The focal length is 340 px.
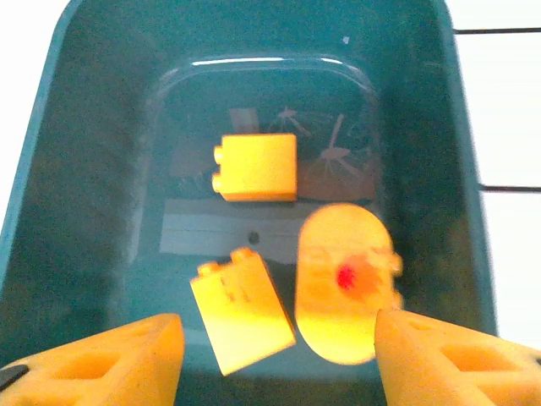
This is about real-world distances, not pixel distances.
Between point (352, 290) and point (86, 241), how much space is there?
119 millimetres

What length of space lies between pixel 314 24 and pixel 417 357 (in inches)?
6.53

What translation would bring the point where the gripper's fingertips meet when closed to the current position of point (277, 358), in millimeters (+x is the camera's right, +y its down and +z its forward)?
(2, 38, 66)

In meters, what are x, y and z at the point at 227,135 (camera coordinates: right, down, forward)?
(-0.024, -0.040, 0.191)

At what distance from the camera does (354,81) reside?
0.191m

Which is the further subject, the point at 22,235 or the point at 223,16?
the point at 223,16

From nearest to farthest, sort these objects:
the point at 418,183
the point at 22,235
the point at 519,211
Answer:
the point at 22,235
the point at 418,183
the point at 519,211

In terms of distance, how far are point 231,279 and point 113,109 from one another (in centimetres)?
10.6

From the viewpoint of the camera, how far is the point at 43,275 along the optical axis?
0.128 metres

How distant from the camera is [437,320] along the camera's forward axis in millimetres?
80

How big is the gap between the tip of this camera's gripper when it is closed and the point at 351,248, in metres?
0.058

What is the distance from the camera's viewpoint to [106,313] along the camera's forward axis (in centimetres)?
16.2

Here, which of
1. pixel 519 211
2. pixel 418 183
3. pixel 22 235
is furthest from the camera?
pixel 519 211

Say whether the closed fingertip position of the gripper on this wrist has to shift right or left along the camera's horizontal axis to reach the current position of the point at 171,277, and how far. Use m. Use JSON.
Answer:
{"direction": "left", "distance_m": 0.053}

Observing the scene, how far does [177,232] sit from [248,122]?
0.074 m

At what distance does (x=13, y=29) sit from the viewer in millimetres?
232

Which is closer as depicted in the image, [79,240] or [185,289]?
[79,240]

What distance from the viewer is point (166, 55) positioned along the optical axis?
7.39 inches

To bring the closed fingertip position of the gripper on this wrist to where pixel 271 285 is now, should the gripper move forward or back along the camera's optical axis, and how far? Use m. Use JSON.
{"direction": "forward", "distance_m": 0.045}

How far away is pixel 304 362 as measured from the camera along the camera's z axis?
0.518ft

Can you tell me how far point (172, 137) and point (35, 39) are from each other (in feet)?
0.435

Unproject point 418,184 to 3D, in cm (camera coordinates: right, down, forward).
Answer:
(6.4, -0.9, 14.4)

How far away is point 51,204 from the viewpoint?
0.132m

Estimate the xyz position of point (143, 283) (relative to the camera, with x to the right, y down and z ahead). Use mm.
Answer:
(-66, 40, 172)

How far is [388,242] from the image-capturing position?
139 millimetres

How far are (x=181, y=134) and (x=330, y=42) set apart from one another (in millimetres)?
98

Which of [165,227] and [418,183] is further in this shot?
[165,227]
